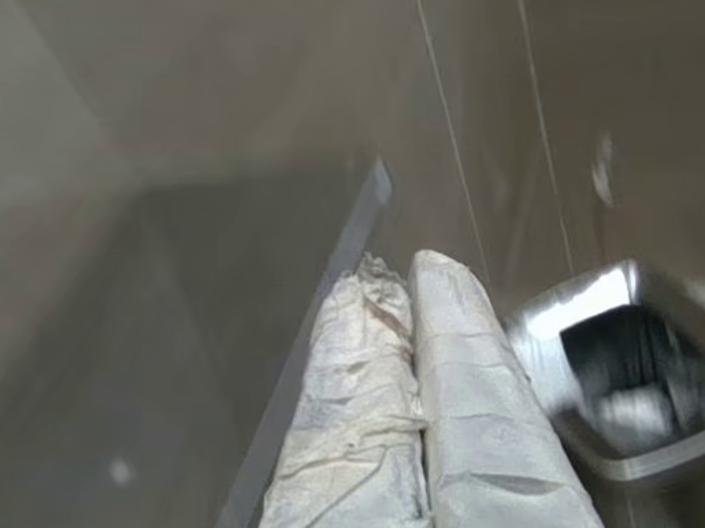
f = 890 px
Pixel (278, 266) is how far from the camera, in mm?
280 mm

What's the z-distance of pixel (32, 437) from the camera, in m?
0.248 m

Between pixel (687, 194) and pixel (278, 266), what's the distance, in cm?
97.7 cm

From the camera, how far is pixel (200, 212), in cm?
31.3 cm

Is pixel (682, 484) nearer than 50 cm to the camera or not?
Nope

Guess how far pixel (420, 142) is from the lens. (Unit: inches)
24.9 in

